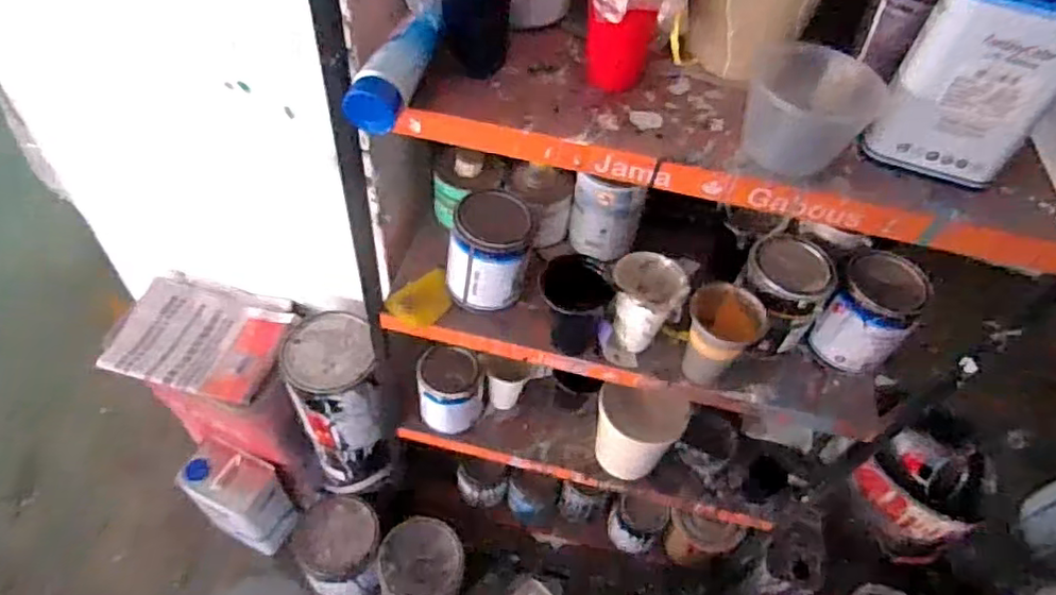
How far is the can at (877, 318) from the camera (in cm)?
84.0
